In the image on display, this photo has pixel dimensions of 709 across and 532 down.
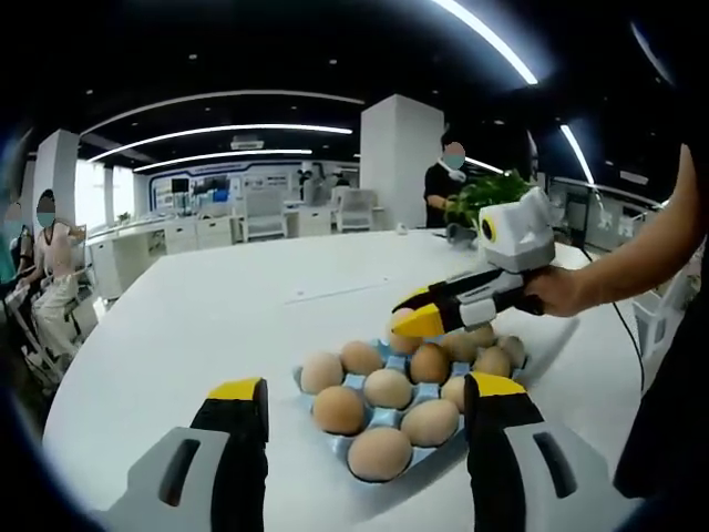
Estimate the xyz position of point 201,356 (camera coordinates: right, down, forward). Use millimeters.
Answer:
(-218, 117, 249)

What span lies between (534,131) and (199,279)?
16.997ft

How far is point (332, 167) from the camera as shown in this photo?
19.307 ft

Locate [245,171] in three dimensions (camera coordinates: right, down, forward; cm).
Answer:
(-317.6, -267.5, 544.3)

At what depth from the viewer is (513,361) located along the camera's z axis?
0.206 m

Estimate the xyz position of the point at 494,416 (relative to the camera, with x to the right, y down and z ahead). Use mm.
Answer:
(51, 56, 67)

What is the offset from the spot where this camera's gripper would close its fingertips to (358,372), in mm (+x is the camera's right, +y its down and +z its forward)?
(-1, 47, 85)

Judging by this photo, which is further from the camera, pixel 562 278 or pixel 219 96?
pixel 219 96

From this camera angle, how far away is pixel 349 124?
14.413ft

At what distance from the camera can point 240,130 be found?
14.365ft

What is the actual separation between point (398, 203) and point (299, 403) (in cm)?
324.2

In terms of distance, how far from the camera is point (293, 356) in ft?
0.910

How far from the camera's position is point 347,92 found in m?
3.117

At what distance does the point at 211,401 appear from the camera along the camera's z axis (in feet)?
0.222

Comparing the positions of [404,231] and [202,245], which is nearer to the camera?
[404,231]

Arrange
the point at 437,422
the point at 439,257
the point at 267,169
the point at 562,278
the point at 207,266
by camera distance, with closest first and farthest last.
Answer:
the point at 437,422, the point at 562,278, the point at 207,266, the point at 439,257, the point at 267,169

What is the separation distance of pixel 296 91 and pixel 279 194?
2031 mm

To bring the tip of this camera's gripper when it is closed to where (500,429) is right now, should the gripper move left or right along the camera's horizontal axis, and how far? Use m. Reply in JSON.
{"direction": "right", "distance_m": 0.051}

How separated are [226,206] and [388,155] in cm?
230.7

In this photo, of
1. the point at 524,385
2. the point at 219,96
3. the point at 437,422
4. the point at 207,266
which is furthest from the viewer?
the point at 219,96

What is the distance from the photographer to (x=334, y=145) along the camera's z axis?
556.5 cm

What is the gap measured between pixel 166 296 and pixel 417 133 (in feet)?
12.052

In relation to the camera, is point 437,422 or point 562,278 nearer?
point 437,422

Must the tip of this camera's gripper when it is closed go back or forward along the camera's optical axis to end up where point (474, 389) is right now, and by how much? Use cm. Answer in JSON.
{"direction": "back", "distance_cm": 3.4}

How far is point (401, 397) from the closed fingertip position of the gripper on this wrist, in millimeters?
82

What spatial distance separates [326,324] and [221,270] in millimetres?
421

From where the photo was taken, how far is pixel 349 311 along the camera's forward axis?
1.308 feet
